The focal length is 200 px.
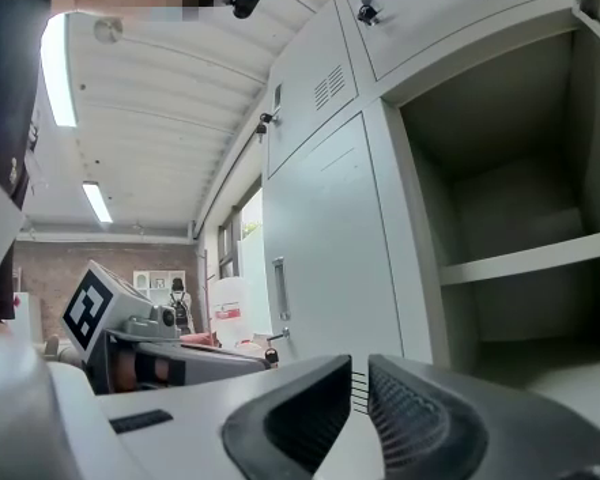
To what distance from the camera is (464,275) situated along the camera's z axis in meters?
0.159

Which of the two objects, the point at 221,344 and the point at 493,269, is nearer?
the point at 493,269

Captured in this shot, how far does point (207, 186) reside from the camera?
340.2 cm

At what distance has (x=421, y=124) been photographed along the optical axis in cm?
26.8

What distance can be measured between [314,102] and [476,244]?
0.494 meters

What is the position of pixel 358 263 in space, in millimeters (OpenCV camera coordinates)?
(64, 26, 221)

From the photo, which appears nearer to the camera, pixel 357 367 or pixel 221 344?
pixel 357 367

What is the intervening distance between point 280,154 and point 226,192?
2.857 meters

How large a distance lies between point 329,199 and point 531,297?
514 millimetres

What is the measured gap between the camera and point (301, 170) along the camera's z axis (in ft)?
1.114

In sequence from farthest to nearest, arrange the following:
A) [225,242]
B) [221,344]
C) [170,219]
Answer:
1. [170,219]
2. [225,242]
3. [221,344]

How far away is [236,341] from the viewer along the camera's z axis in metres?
1.325

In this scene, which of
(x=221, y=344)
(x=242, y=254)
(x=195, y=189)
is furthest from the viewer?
(x=195, y=189)

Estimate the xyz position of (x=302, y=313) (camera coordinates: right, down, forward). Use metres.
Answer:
(0.001, 0.112, 0.307)

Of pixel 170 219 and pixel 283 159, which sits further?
pixel 170 219

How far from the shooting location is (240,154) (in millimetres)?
2399

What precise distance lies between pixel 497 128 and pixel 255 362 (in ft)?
1.632

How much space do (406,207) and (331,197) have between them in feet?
0.372

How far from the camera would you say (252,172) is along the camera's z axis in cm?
261.5

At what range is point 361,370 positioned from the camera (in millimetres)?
203

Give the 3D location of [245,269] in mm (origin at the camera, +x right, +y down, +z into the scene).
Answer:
(-784, 417, 2985)

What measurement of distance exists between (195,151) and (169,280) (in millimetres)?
2815

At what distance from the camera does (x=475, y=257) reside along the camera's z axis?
15.55 inches
